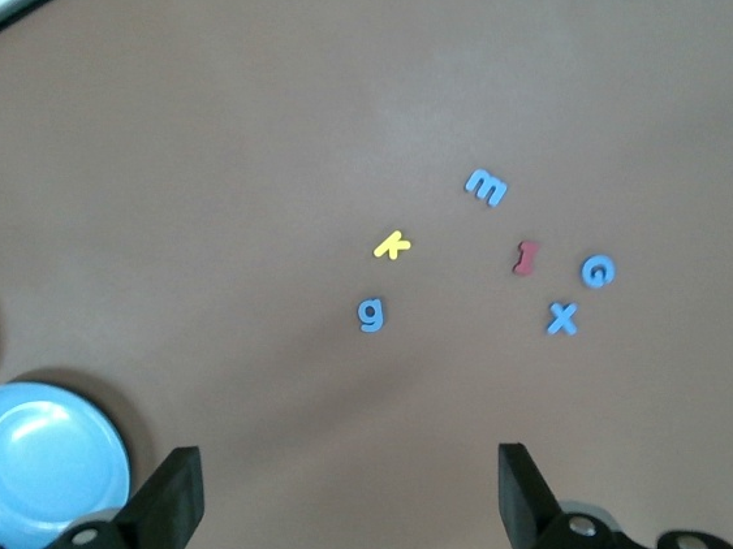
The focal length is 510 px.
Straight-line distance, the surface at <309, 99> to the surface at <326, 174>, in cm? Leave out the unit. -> 7
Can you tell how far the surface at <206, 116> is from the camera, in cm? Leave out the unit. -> 49
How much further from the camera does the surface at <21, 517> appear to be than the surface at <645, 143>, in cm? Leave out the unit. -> 8
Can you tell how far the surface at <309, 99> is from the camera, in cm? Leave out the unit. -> 49
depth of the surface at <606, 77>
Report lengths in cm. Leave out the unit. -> 47
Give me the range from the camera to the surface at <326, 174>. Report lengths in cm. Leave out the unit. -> 50
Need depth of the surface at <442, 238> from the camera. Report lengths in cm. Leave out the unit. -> 50
